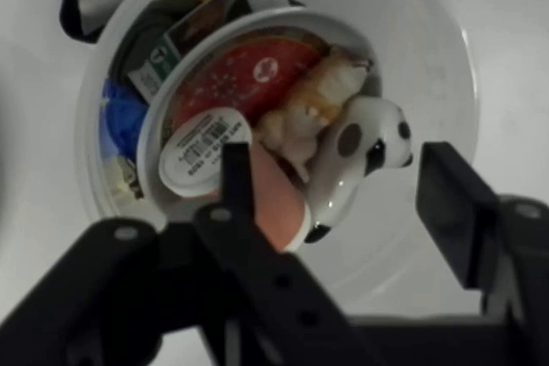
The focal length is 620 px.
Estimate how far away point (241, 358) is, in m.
0.102
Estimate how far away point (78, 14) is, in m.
0.216
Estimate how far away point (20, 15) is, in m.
0.212
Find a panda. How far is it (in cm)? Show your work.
Pixel: (354, 158)
Endpoints: (305, 196), (403, 111)
Apparent span = √((403 - 305)² + (196 - 111)²) = 130 px
Actual span ≈ 3.9 cm
Distance = focal length × actual span / apparent span = 620 × 3.9 / 130 = 18.6 cm
